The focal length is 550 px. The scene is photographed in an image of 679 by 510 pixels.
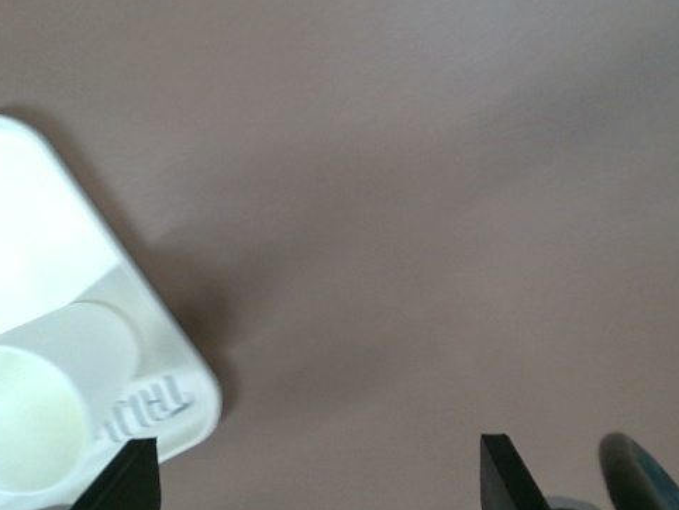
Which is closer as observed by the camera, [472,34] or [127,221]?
[472,34]

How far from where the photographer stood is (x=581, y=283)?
11.81 inches

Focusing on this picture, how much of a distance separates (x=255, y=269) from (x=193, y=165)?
67 mm

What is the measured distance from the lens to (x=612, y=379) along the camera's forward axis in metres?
0.32

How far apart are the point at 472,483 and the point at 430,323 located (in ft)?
0.37

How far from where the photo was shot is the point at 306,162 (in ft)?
0.96

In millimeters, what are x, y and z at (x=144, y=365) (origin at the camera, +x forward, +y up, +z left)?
(329, -66, 116)

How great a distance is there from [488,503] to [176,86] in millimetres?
245

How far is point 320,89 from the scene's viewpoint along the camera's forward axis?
0.922 ft

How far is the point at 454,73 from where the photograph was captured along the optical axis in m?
0.27

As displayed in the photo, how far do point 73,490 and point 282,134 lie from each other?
0.878ft

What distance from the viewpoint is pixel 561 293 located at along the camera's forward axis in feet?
0.99

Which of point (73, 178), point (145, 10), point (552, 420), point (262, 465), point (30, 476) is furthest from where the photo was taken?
point (262, 465)

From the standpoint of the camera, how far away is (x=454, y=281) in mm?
305

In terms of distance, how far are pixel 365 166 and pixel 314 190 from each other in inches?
1.20

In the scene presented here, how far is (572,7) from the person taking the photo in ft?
0.86

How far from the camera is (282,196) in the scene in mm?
298

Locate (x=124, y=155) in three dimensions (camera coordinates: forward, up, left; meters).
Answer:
(0.298, 0.054, 0.117)

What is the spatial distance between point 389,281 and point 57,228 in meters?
0.19

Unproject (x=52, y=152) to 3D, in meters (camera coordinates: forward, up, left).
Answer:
(0.298, 0.056, 0.156)

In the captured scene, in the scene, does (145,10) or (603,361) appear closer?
(145,10)

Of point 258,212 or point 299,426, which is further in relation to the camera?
point 299,426

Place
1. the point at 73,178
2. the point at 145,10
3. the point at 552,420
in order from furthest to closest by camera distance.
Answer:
the point at 552,420 > the point at 73,178 > the point at 145,10
